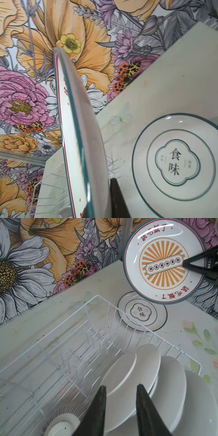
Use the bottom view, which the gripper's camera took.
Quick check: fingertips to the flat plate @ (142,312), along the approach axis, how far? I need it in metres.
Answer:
That'd be 0.399 m.
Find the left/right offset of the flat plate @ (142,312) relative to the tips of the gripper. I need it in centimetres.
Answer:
Approximately 8.9 cm to the right.
